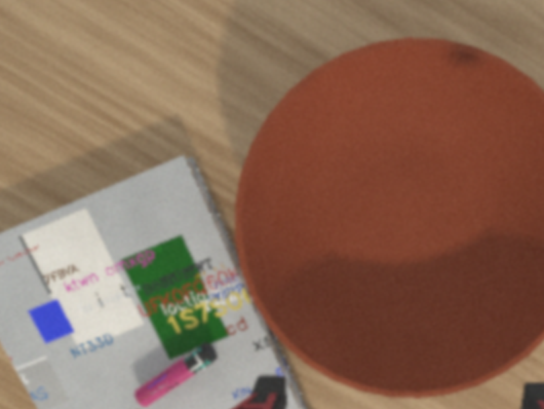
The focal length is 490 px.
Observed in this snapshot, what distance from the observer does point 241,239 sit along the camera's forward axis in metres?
0.215

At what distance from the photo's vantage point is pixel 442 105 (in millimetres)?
220

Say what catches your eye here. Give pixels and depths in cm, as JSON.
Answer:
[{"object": "book", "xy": [130, 321], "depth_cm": 25.6}, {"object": "battery", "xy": [175, 375], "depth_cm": 24.2}, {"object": "bowl", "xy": [413, 218], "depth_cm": 23.6}]

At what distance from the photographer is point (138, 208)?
0.252 meters

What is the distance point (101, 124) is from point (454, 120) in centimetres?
17.3

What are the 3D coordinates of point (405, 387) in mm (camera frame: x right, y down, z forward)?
(61, 83, 207)

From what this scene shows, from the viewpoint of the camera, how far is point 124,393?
0.259 m

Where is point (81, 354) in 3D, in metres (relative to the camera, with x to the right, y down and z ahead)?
(-0.095, 0.078, 0.262)

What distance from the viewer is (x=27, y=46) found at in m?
0.272

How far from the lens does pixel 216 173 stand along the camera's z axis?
25.8 cm

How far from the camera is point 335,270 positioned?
0.243 meters

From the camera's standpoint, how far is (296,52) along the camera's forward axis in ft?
0.811
